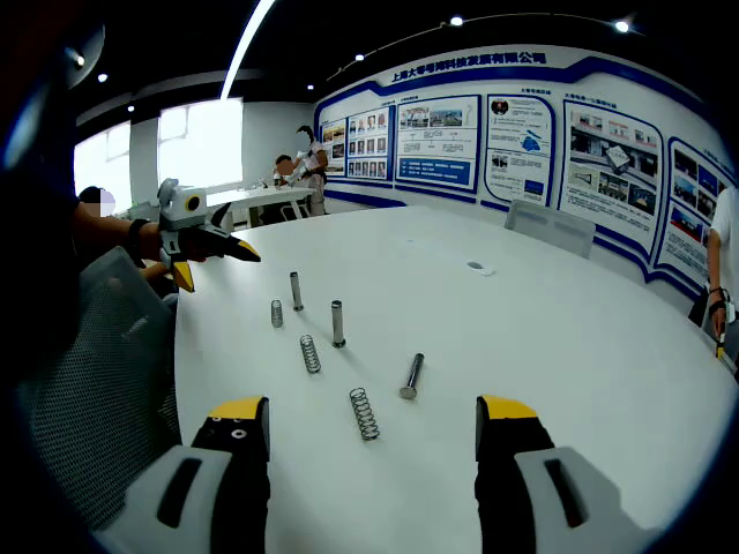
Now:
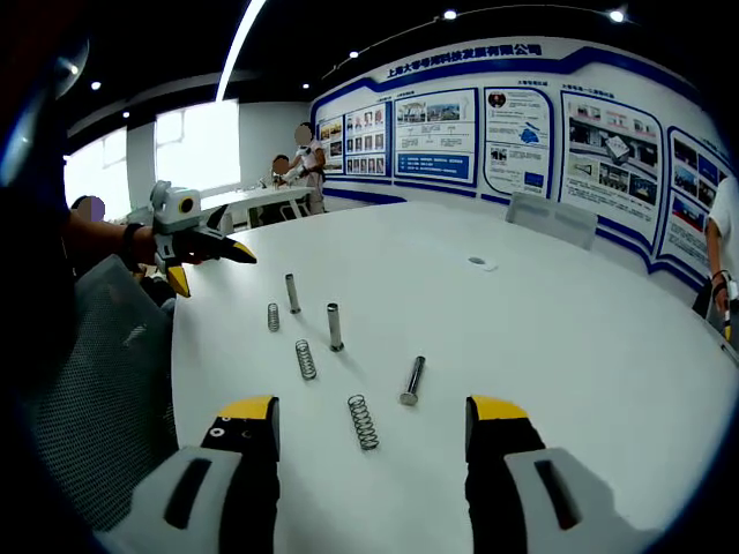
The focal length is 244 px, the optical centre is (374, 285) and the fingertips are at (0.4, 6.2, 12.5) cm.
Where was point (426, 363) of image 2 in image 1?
[424, 361]
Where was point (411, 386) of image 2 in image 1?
[410, 381]
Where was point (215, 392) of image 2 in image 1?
[214, 388]
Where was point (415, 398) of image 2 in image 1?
[414, 392]
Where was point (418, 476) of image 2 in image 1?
[417, 467]
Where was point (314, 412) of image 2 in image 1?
[317, 405]
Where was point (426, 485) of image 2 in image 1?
[425, 476]
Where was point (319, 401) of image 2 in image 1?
[322, 394]
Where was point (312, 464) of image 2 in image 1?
[312, 458]
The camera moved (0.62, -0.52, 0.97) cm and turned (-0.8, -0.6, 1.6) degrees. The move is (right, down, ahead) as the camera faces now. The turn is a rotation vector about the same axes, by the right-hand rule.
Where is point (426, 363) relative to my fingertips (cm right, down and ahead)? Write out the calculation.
Same point in image 1: (424, 361)
Lens distortion: small
Corrected for the turn = (424, 361) rotated by (0.8, 0.6, -1.6) degrees = (429, 356)
Parallax in y = 356 - 363 = -7 px, too small to triangulate
Estimated depth ≈ 25.4 cm
Right of the camera ≈ 5.7 cm
Down from the camera ≈ 8.5 cm
From the fingertips = (right, down, depth) - fingertips = (5.7, 8.5, 25.4) - (0.4, 6.2, 12.5) = (5.3, 2.3, 12.9) cm
Would the fingertips close on that exact spot? no
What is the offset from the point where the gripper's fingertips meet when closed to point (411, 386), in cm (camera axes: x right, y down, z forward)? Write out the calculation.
Same point in image 1: (410, 381)
Lens distortion: small
Corrected for the turn = (410, 381) rotated by (0.8, 0.6, -1.6) degrees = (415, 376)
Parallax in y = 376 - 386 = -10 px
Pixels from centre = 376 - 285 = 91 px
Depth = (focal length × move down - pixels from centre × move ahead) / parallax = (244 × (-0.52) - 91 × 0.97) / (-10) = (-126.88 - 88.27) / (-10) = -215.15 / (-10) = 21.5 cm
Right of the camera ≈ 3.5 cm
Down from the camera ≈ 9.5 cm
From the fingertips = (right, down, depth) - fingertips = (3.5, 9.5, 21.5) - (0.4, 6.2, 12.5) = (3.1, 3.3, 9.0) cm
Would the fingertips close on that exact spot? no
